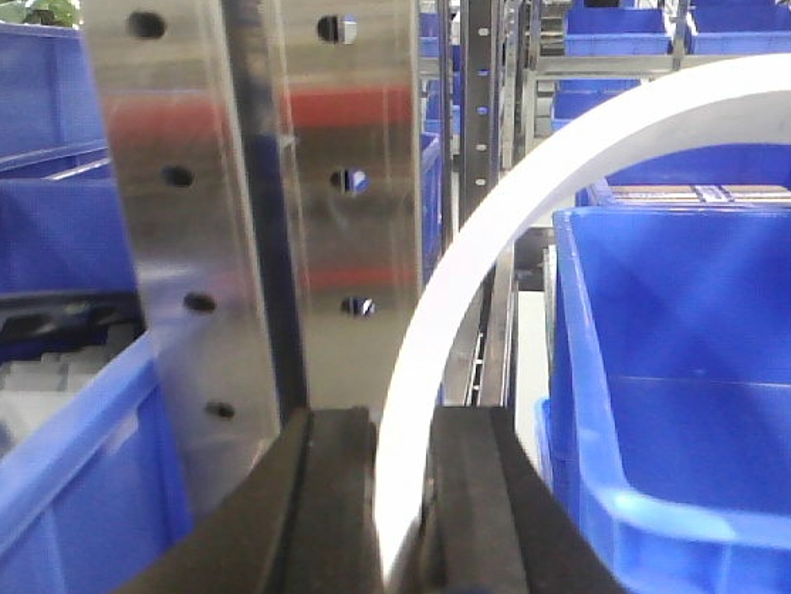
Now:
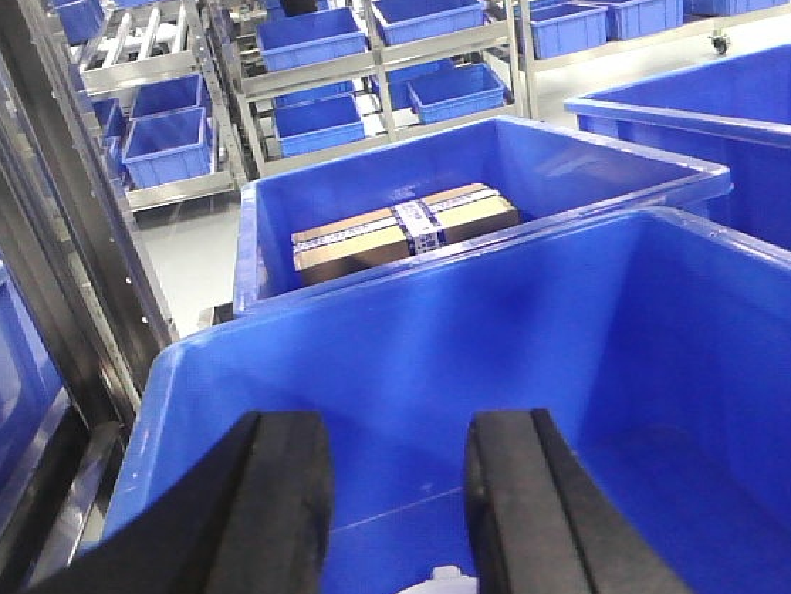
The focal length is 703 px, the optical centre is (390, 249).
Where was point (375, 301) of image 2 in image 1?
[710, 222]
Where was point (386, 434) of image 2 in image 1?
[682, 322]
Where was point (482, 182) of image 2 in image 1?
[784, 186]
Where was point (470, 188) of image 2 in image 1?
[772, 188]
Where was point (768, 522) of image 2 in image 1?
out of view
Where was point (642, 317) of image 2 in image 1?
out of view
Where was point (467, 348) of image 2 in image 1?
[768, 279]
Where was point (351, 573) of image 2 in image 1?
[631, 402]
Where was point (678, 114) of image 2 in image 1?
out of view
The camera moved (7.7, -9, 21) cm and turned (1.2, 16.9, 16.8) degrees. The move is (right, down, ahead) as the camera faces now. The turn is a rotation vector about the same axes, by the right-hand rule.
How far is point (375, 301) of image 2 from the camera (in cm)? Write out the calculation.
Match in image 1: (710, 222)
Lens distortion: small
Corrected for the turn = (710, 222) rotated by (-1.2, -16.9, -16.8) degrees = (469, 183)
Parallax in y = 183 - 301 = -118 px
Pixels from centre = 183 - 249 = -66 px
Depth = (focal length · move down - pixels from centre · move ahead) / parallax = (703 · (-9) - (-66) · 21) / (-118) = (-6327 - (-1386)) / (-118) = -4941 / (-118) = 41.9 cm
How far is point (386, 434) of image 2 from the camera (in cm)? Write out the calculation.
Match in image 1: (682, 322)
Lens distortion: small
Corrected for the turn = (682, 322) rotated by (-1.2, -16.9, -16.8) degrees = (472, 279)
Parallax in y = 279 - 434 = -155 px
Pixels from centre = 279 - 249 = 30 px
Depth = (focal length · move down - pixels from centre · move ahead) / parallax = (703 · (-9) - 30 · 21) / (-155) = (-6327 - 630) / (-155) = -6957 / (-155) = 44.9 cm
